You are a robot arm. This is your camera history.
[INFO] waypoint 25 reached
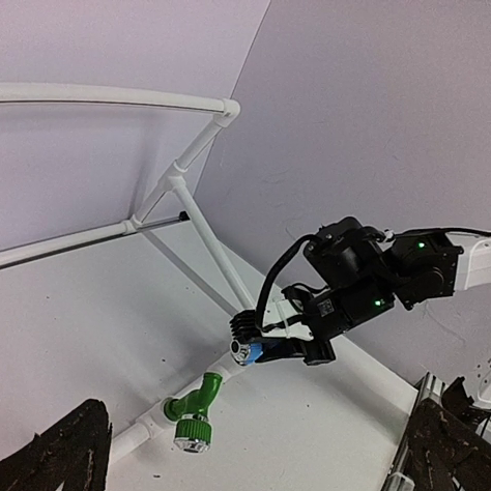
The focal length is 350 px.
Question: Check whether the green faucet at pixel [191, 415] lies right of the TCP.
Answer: no

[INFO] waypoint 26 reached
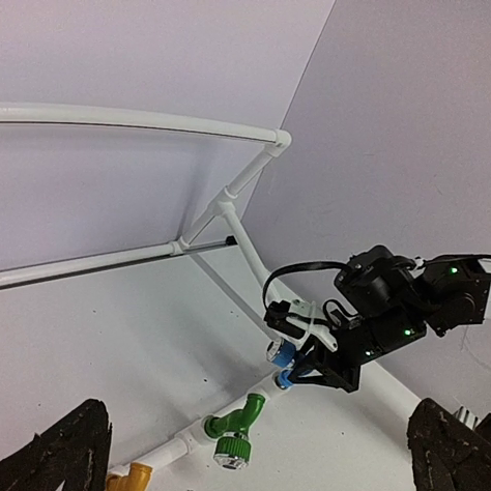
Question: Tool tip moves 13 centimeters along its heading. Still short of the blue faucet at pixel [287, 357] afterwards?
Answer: yes

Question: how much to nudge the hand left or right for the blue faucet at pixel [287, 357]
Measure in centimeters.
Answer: right: 3.3 centimeters

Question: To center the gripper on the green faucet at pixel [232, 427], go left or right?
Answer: left

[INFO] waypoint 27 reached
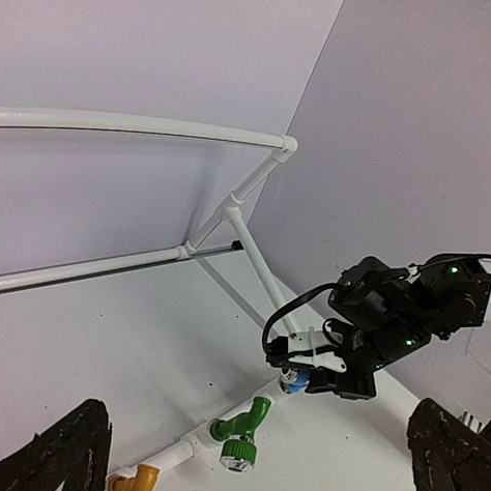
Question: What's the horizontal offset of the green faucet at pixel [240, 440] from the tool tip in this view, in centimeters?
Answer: left: 2.4 centimeters

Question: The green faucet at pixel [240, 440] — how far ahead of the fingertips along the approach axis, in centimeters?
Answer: 15.3 centimeters

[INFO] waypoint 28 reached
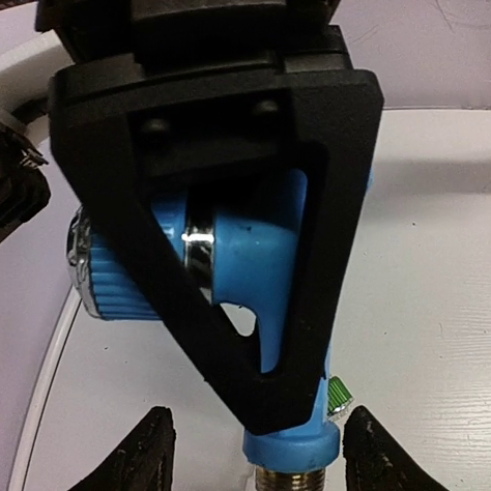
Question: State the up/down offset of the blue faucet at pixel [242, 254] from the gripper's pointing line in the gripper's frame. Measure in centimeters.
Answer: up: 5.4 centimeters

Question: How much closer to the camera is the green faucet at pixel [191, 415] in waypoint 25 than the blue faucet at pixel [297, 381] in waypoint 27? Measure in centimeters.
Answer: 13.3 centimeters

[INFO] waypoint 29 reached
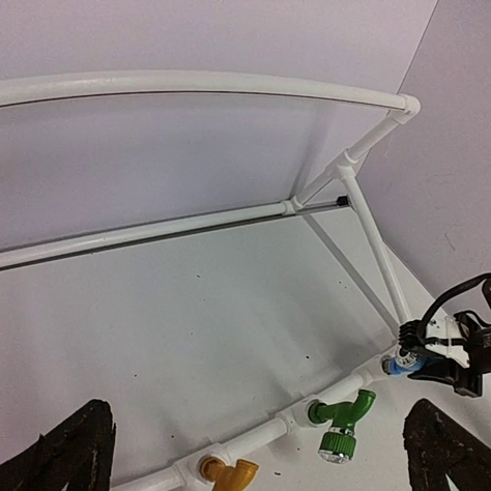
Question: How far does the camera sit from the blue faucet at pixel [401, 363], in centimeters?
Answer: 43.9 centimeters

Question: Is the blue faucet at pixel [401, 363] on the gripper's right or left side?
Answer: right

